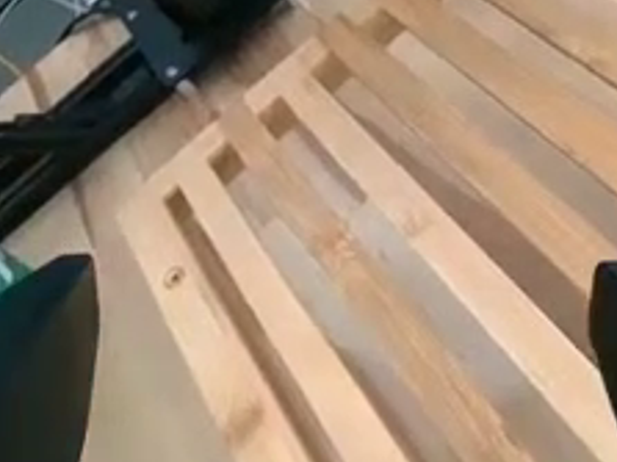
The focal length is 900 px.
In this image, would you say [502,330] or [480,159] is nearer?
[502,330]

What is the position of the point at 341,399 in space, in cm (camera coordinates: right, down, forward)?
(1.0, 4.9, 27.2)

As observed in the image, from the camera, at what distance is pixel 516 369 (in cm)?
24.9

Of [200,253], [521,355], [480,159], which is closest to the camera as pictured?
[521,355]

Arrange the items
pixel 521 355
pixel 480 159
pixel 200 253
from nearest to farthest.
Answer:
1. pixel 521 355
2. pixel 480 159
3. pixel 200 253

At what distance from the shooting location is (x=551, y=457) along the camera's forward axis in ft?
0.765

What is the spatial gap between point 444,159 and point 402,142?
0.064 feet

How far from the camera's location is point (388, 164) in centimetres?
30.8

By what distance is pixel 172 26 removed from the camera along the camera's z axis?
2.318 feet

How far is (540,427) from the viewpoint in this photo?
0.238 m

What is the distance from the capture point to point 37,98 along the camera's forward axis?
0.797m

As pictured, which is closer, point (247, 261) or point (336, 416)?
point (336, 416)

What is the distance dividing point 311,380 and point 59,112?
0.511 meters

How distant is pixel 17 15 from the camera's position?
2980mm

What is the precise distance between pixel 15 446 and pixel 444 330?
19.9 cm

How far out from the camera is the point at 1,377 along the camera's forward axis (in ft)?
0.248

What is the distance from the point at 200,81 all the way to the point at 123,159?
0.277 feet

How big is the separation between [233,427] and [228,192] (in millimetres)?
97

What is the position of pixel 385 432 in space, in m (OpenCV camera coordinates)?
(0.022, 0.056, 0.258)

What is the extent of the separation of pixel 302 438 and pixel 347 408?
18 millimetres

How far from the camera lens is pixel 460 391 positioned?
0.254m

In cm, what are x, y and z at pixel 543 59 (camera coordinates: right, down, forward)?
(7.9, -5.8, 30.1)

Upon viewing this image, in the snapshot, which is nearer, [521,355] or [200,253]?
[521,355]
